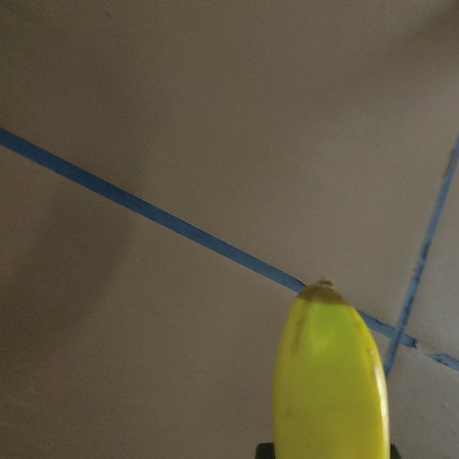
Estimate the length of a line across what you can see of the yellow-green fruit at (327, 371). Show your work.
Real size ≈ 3.2 cm
Edge pixels: (275, 371), (382, 371)
Size in pixels = 382 − 275 = 107 px
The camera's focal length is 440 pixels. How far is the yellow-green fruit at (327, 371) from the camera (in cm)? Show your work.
Distance from the camera = focal length × real size ÷ size in pixels = 440 × 3.2 ÷ 107 = 13.2 cm
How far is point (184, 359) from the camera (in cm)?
32.8
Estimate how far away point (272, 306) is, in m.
0.359
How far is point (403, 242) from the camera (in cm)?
41.8
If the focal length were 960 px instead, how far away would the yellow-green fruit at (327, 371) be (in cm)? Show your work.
Distance from the camera = focal length × real size ÷ size in pixels = 960 × 3.2 ÷ 107 = 28.7 cm
